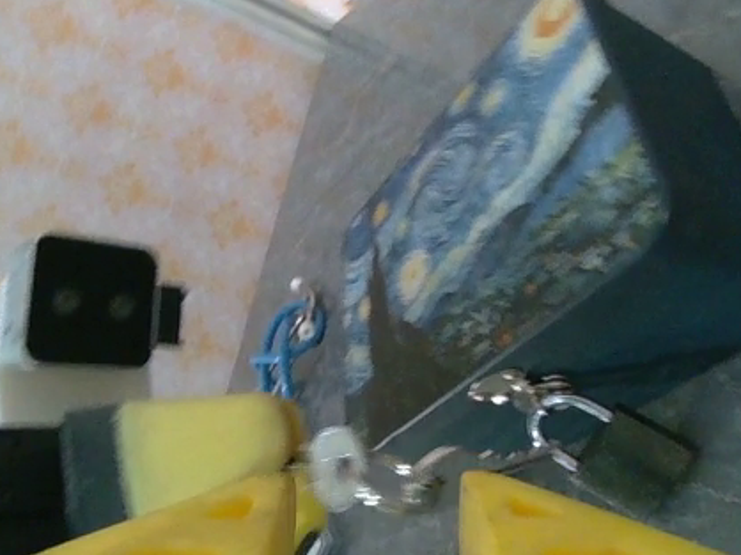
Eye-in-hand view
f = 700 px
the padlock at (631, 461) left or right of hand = right
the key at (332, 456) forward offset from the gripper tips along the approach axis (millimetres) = 38
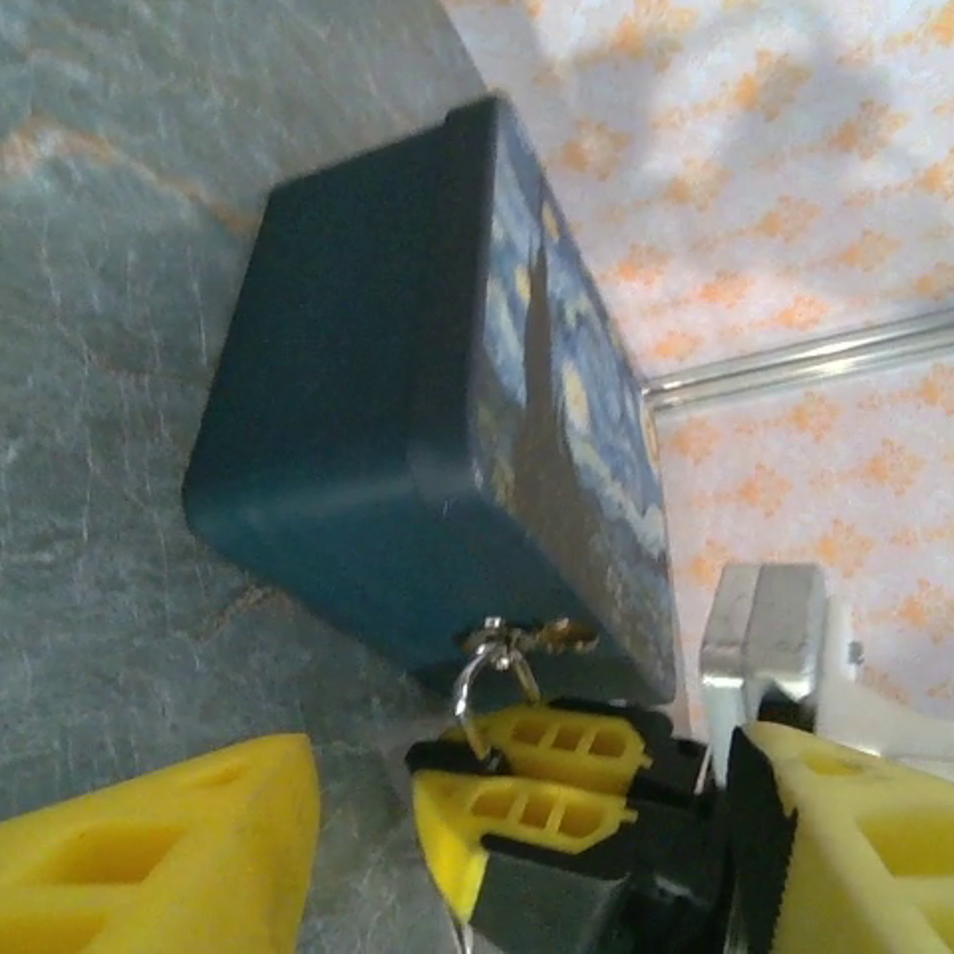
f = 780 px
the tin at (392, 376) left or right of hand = left
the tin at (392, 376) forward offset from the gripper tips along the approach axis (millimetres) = 86
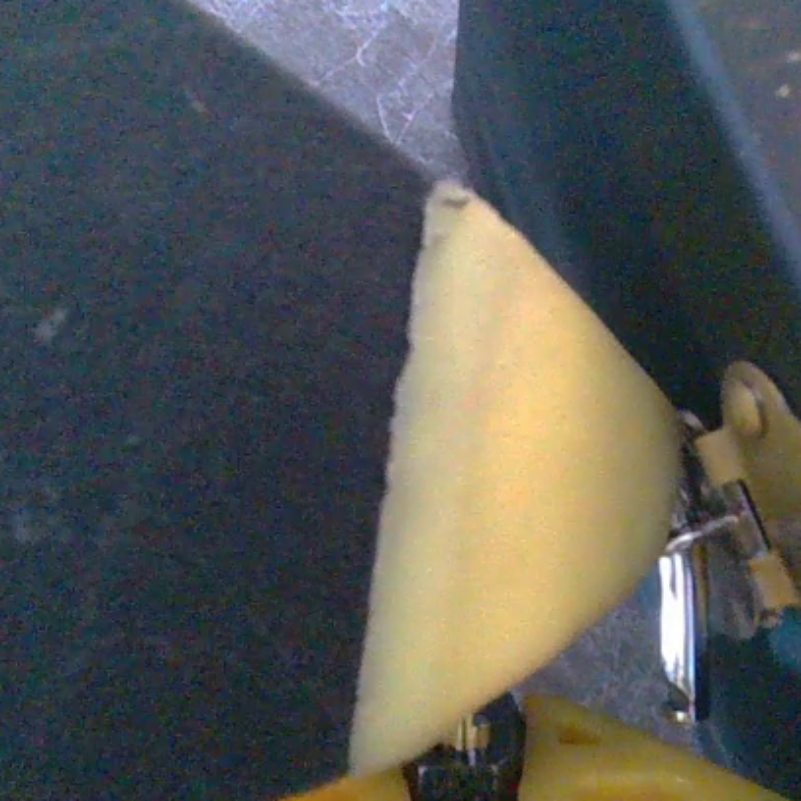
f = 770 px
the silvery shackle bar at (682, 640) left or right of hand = right
